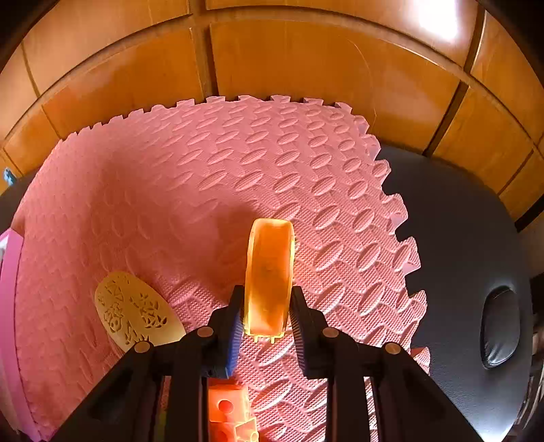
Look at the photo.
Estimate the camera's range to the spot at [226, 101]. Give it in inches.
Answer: It's about 10.0 inches away.
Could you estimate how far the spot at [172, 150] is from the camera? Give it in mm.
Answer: 189 millimetres, roughly.
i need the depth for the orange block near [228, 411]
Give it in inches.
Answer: Approximately 3.0 inches.
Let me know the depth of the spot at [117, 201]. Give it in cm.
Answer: It's 16.0 centimetres away.
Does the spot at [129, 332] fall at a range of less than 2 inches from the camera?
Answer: no
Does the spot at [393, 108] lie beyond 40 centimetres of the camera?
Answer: no
